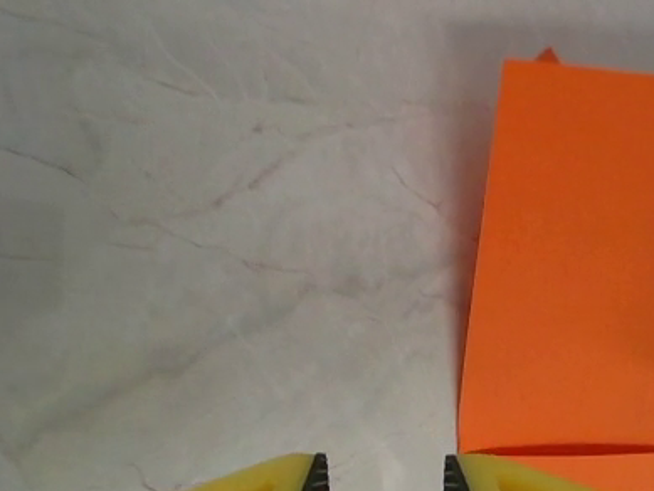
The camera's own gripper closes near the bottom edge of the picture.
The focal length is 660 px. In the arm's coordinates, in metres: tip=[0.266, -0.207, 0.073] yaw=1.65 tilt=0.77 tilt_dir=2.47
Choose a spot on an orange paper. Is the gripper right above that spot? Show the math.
Orange paper: at (653, 209)
Where the gripper would land: (241, 423)
Gap right in the image ≈ 0.089 m
Gap up in the image ≈ 0.047 m
Image right, in the arm's axes = (cos(yaw), sin(yaw)) = (cos(1.65), sin(1.65)) = (-0.079, 0.997)
Image up, in the arm's axes = (-sin(yaw), cos(yaw)) = (-0.997, -0.079)
Move = gap right × image right + gap up × image up = 0.089 × (-0.079, 0.997) + 0.047 × (-0.997, -0.079) = (-0.054, 0.085) m
New position = tip + move = (0.266, -0.207) + (-0.054, 0.085) = (0.212, -0.122) m
Length of the move = √((-0.054)² + 0.085²) = 0.101 m
Lined up (within 0.02 m)? 0.101 ≥ 0.02, so no
